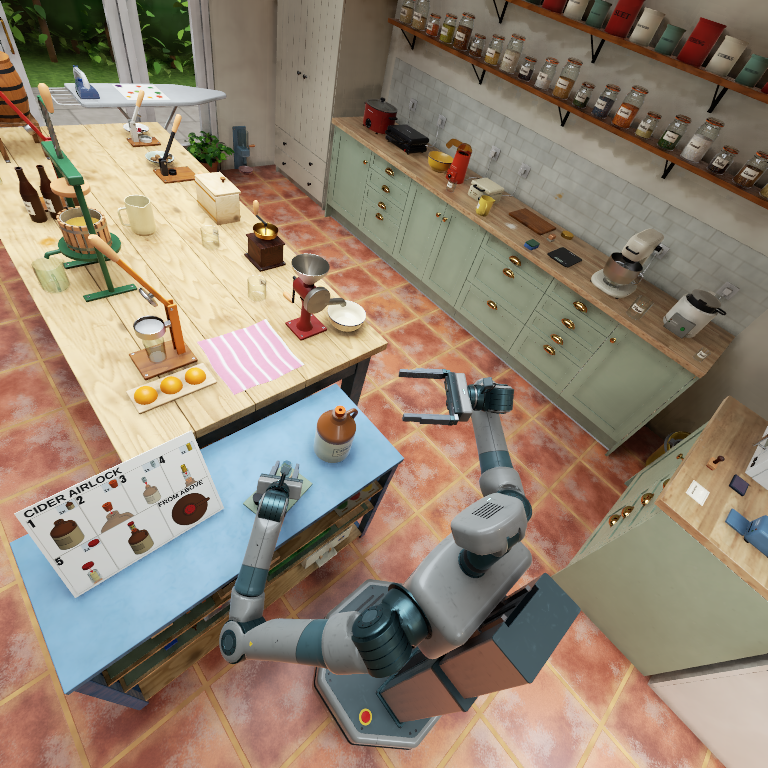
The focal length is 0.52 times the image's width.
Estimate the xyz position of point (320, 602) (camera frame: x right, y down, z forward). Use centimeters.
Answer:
(-29.8, 102.6, 194.7)

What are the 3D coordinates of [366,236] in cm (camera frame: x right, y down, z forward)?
(-16.9, -142.3, 400.0)

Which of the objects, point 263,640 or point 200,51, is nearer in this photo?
point 263,640

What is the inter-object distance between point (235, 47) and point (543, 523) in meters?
4.689

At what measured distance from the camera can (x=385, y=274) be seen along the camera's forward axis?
3.817 meters

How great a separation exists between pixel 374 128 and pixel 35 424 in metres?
3.242

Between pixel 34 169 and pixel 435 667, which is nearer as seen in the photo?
pixel 435 667

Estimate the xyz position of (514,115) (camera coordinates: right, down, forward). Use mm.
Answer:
(960, -1976, 3051)

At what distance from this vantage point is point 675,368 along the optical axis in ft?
7.827

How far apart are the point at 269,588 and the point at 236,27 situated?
451.5cm

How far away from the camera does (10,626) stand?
1.652 meters

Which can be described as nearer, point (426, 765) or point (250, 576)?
point (250, 576)

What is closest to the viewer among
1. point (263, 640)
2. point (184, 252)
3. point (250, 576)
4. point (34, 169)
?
point (263, 640)

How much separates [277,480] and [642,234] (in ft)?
8.111

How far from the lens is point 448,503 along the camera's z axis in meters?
2.429

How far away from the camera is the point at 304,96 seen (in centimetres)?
381.9

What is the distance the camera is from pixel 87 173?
2215 millimetres

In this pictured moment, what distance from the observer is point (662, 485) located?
195.3cm

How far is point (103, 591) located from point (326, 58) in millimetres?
4016

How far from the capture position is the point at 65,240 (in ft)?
5.092

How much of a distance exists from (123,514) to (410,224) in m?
3.014

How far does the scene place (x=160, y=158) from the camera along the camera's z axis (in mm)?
2290

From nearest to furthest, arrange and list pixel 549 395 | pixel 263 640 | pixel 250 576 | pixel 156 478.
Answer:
pixel 263 640 < pixel 250 576 < pixel 156 478 < pixel 549 395
